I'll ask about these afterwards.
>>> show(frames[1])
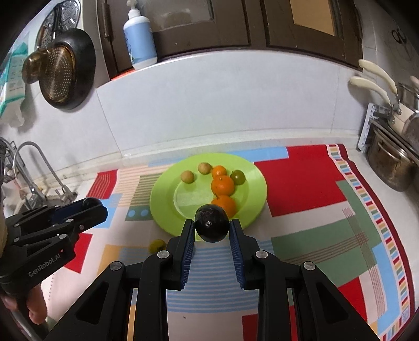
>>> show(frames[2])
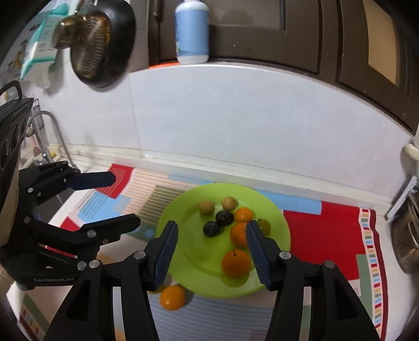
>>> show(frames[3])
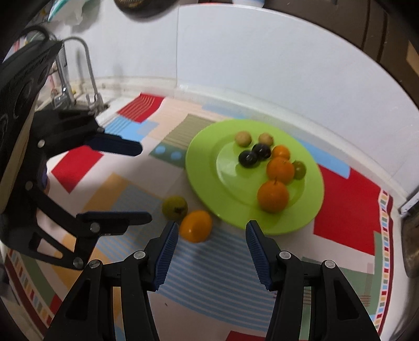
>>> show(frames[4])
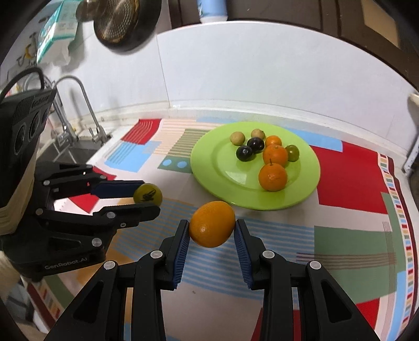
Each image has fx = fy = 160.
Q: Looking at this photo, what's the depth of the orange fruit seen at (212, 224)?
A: 10.0 cm
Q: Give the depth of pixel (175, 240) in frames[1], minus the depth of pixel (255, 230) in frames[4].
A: -9.8 cm
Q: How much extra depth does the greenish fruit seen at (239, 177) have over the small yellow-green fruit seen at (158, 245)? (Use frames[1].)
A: 8.5 cm
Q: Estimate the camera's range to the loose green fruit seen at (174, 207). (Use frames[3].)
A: 17.0 cm
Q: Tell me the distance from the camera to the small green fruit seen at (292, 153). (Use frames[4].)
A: 24.4 cm
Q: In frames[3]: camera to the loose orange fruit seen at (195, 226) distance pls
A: 15.7 cm
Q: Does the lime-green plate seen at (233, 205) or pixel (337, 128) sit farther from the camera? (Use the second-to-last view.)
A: pixel (337, 128)
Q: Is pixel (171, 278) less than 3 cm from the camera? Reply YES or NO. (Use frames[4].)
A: NO
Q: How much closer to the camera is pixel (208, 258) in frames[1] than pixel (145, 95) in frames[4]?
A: 16.1 cm
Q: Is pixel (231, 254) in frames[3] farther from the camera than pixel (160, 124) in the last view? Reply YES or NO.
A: NO
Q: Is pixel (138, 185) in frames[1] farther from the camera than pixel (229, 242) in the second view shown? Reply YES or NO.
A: YES
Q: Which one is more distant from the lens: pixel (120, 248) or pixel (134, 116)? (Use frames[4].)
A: pixel (134, 116)
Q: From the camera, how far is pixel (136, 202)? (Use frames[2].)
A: 31.0 cm
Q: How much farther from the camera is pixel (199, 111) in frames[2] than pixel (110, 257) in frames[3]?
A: 12.4 cm
